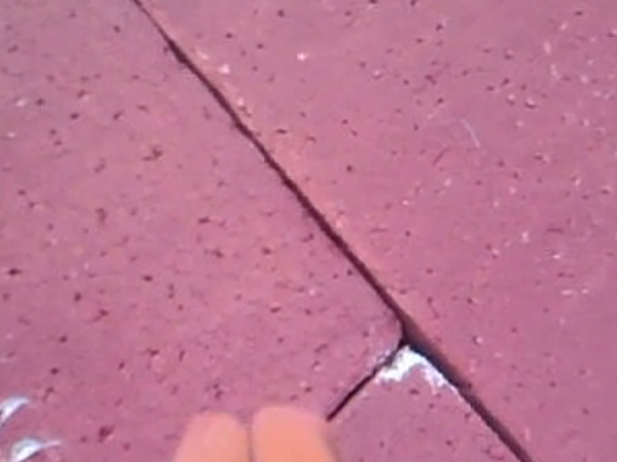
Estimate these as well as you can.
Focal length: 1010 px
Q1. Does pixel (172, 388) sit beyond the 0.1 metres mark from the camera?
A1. yes

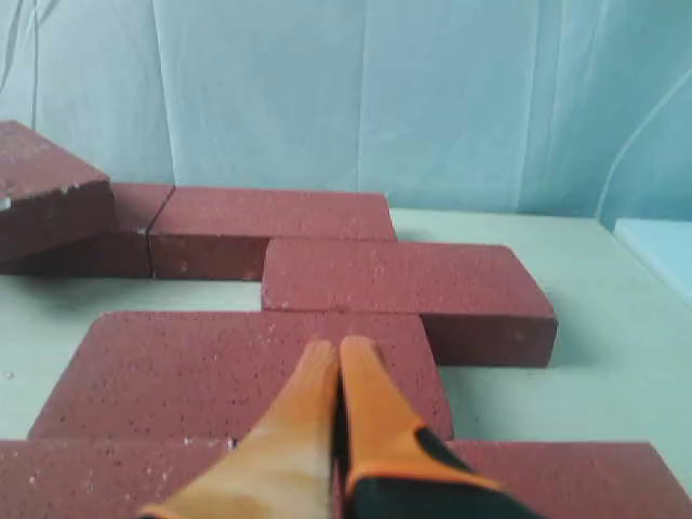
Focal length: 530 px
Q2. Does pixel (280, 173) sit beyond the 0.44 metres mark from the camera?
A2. yes

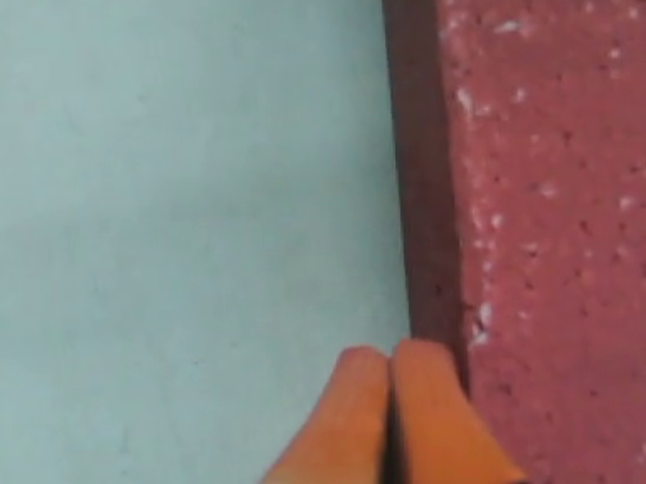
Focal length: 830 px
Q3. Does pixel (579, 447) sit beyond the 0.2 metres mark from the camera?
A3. no

